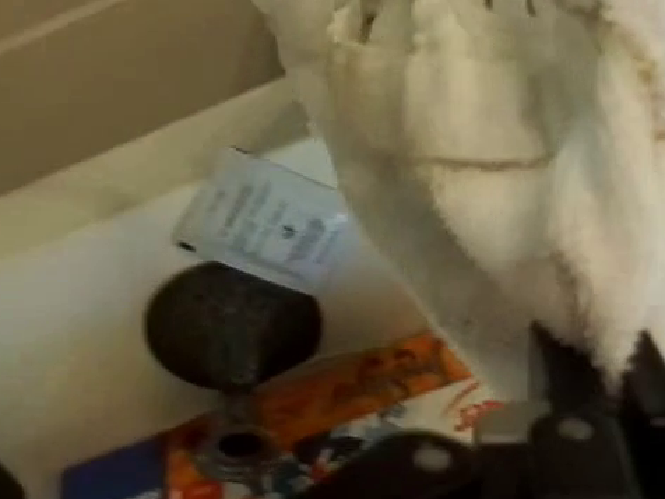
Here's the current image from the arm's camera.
Looking at this photo, what's the depth of the point at 517,420 (centimeters)? No need to be exact. Don't use digits.
Fourteen centimetres.
Give me the depth of the point at 284,276. Give it in centimeters. No need to be exact. Don't use digits.
Fifty-four centimetres.
How far back from the lens is the point at 263,183 (centimeters)? No need to be exact. Don't use digits.
Fifty centimetres.
What's the camera depth reading for the point at 37,250 (centimeters)? No need to be exact. Don't use digits.
Fifty-one centimetres.
How far is it from the point at 257,276 over to the point at 517,420 (centimeters)? No need to be exact. Don't use digits.
Forty-one centimetres.
